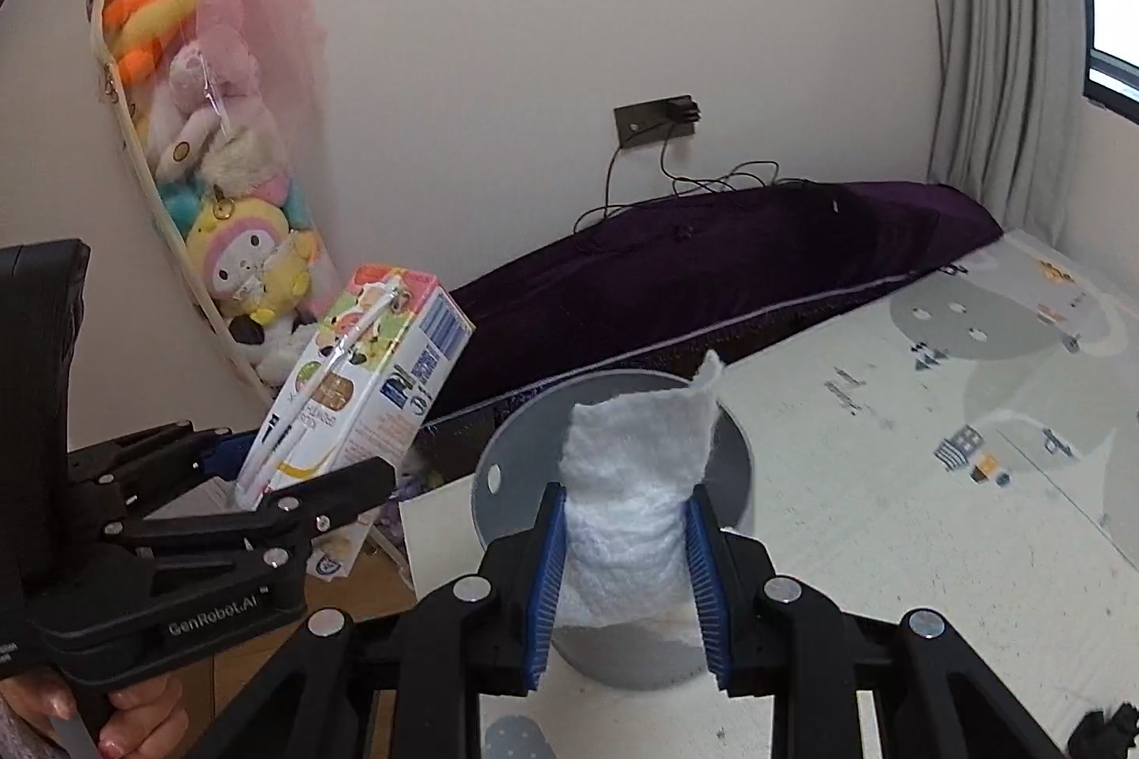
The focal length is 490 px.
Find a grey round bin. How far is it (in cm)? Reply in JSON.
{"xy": [517, 463], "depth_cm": 42.7}
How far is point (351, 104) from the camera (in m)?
0.64
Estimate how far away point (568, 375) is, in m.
0.80
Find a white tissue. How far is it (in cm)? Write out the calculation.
Location: (636, 453)
Opposite edges: (562, 477), (689, 495)
Size in the image = √((689 - 562)² + (495 - 477)²) = 128 px
Actual size ≈ 2.9 cm
Depth = focal length × actual size / size in the image = 490 × 2.9 / 128 = 11.1 cm
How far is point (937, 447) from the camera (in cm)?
61.5
